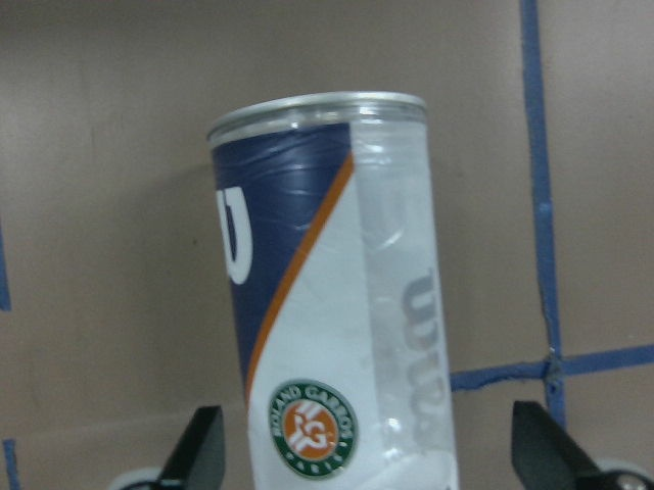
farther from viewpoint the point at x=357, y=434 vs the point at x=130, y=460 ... The point at x=130, y=460.
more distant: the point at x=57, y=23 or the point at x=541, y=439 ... The point at x=57, y=23.
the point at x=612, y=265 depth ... 254 mm.
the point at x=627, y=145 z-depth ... 254 mm.
